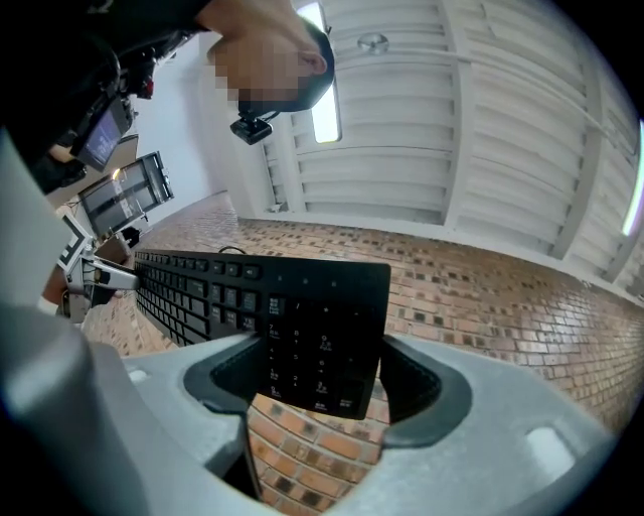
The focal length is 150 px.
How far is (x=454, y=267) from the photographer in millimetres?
700

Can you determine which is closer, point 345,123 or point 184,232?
point 345,123

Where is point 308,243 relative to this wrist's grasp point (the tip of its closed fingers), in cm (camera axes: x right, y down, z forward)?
(-9.1, -16.9, 95.8)

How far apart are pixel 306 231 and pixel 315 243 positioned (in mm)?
224

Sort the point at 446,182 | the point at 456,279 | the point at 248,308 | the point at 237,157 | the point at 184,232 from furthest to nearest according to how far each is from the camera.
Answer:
the point at 184,232, the point at 237,157, the point at 446,182, the point at 456,279, the point at 248,308

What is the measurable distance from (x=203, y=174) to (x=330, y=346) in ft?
24.220

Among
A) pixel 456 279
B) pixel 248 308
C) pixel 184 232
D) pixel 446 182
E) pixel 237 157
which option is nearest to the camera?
pixel 248 308

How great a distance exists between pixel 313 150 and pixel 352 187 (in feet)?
1.855

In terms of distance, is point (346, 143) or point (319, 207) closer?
point (346, 143)

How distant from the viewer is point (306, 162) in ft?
4.879

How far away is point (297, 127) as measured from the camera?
1270 mm

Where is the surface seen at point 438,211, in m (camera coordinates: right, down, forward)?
(1.099, -0.463, 1.206)

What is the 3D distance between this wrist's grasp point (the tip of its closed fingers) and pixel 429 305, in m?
0.655

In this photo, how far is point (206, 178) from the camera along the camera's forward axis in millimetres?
4824

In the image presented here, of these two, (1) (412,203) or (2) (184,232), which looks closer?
(1) (412,203)

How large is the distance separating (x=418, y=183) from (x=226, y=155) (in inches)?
79.05

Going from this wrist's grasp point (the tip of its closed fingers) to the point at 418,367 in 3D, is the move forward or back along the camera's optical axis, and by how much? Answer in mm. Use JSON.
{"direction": "back", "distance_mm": 47}

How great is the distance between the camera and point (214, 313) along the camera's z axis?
11.0 cm

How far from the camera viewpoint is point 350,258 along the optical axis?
87.6 centimetres

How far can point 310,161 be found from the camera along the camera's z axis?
1.462 m

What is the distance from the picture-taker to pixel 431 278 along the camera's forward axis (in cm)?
66.7

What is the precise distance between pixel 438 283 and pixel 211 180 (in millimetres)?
7519

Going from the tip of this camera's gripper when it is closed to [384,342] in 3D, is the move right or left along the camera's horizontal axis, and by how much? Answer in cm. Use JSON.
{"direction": "right", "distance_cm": 4.8}

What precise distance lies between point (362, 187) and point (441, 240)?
0.874m

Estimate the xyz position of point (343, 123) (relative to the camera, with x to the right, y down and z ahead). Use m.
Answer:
(0.193, -1.233, 1.100)

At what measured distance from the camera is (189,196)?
14.574 ft

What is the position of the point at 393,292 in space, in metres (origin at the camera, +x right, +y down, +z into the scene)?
(0.321, 0.147, 0.638)
